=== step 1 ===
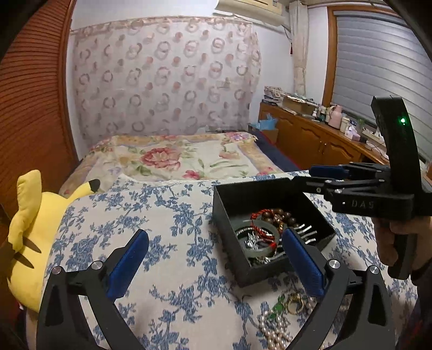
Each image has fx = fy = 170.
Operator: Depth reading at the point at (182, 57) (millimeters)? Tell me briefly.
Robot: It's 1450 mm away.
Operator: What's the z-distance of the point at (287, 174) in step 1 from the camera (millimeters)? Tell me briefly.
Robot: Roughly 382 mm.
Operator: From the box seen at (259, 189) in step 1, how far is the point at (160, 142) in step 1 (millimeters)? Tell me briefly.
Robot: Close to 1102 mm.
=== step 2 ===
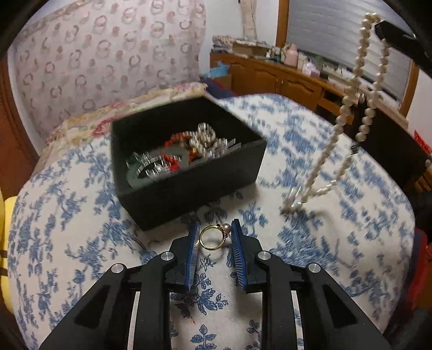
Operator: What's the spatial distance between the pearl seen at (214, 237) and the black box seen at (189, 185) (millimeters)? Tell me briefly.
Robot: Roughly 50 mm.
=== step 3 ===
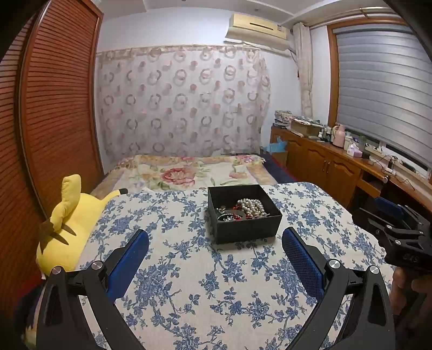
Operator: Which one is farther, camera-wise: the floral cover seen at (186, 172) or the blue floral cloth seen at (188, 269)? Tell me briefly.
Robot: The floral cover sits farther back.
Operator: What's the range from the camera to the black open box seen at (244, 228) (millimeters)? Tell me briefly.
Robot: Looks like 290 mm.
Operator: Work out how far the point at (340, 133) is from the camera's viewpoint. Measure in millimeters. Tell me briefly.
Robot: The point at (340, 133) sits about 1317 mm away.
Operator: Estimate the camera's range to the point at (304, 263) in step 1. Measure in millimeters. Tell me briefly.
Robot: I'd estimate 75 mm.
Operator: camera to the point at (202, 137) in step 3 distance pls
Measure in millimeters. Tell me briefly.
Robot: The point at (202, 137) in step 3 sits about 2154 mm away.
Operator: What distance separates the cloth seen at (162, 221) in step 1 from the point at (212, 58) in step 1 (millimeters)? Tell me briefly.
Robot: ~2011 mm
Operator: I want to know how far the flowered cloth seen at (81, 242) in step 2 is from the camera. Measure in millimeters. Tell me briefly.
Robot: Approximately 121 mm.
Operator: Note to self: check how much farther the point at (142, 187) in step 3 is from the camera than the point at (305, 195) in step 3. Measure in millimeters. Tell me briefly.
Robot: It's 513 mm deeper.
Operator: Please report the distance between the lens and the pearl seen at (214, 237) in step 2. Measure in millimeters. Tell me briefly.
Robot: About 138 mm from the camera.
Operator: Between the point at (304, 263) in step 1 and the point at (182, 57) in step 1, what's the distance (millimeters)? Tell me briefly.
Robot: My estimate is 2062 mm.
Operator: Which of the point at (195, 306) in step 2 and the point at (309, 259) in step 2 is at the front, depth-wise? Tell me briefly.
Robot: Going with the point at (195, 306) in step 2.
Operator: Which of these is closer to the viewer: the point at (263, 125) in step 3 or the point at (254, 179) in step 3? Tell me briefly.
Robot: The point at (254, 179) in step 3 is nearer.
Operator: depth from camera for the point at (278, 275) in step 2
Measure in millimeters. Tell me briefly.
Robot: It's about 64 mm away.
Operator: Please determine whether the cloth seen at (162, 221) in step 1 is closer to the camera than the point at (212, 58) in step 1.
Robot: yes
